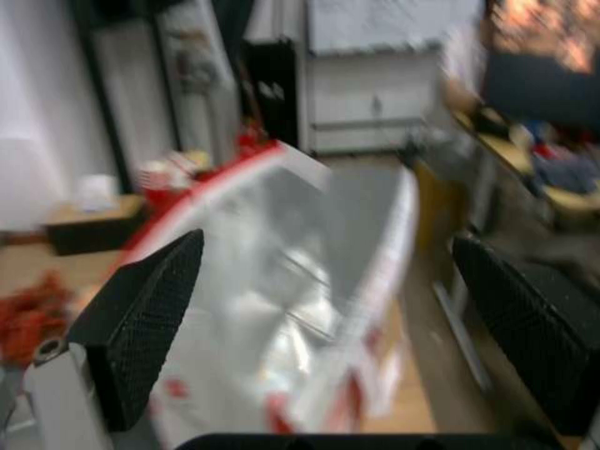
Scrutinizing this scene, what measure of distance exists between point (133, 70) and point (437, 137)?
1.585 m

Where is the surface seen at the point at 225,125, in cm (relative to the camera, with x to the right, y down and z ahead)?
(-54.0, -55.2, 216.7)

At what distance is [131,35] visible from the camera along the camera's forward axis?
104.3cm

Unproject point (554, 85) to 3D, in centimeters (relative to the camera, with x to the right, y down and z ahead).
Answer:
(85.4, -36.1, 100.2)

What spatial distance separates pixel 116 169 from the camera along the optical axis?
3.071 feet

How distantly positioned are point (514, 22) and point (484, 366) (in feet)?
3.559

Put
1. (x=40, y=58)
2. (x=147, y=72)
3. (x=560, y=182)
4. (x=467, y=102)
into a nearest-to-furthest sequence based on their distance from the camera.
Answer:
(x=40, y=58) → (x=560, y=182) → (x=147, y=72) → (x=467, y=102)

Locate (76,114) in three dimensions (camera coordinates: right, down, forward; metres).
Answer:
(-0.639, -0.245, 0.853)

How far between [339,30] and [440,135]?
40.50 inches

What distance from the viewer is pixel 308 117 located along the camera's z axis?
2.818 metres

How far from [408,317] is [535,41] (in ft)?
3.446

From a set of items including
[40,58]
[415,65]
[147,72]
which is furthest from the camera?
[415,65]

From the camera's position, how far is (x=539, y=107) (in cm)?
104.6

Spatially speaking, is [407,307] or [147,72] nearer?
[147,72]

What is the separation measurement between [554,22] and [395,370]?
102.5 centimetres

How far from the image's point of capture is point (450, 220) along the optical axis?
1890 mm

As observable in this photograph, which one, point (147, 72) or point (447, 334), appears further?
point (447, 334)

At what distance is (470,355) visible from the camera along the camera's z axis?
4.584 feet

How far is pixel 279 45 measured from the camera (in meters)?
2.451

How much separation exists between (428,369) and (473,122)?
34.24 inches

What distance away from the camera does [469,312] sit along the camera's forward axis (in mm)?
1614

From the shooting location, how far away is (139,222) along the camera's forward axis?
82.1 centimetres
